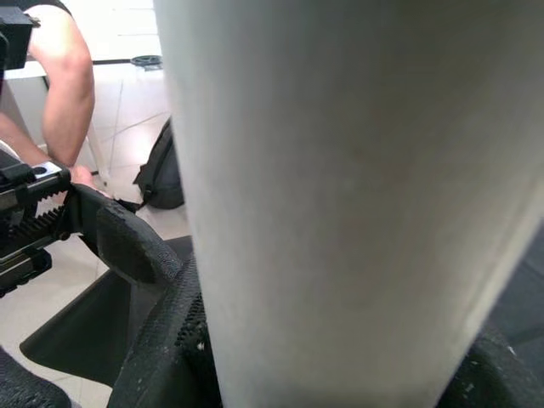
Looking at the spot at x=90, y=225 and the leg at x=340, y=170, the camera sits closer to the leg at x=340, y=170.
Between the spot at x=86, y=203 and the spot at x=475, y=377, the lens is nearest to the spot at x=475, y=377.
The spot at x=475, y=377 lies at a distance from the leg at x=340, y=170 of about 5.0 cm.
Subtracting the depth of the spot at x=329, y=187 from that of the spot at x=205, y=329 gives 2.0 cm.
